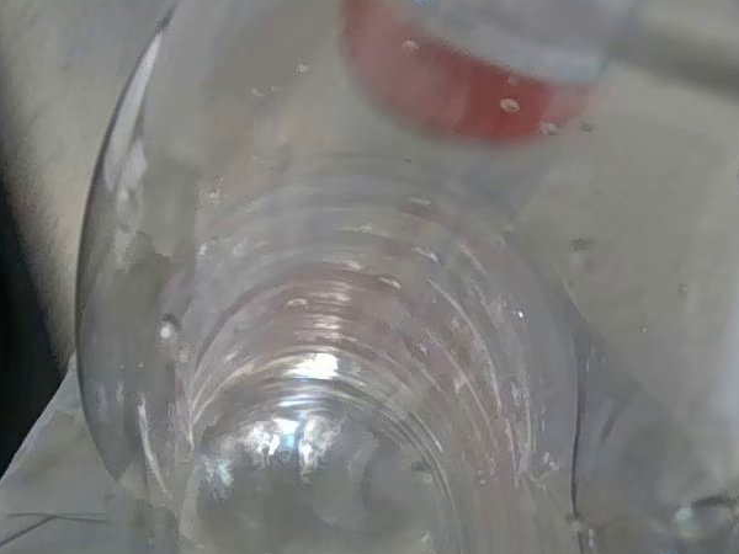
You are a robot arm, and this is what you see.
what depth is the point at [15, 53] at Roughly 9.4 inches.
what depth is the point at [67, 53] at Roughly 9.4 inches.
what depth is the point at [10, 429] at Roughly 7.4 inches.
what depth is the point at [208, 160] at Roughly 8.4 inches.
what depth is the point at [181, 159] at Roughly 8.4 inches.
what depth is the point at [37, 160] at Roughly 8.7 inches.
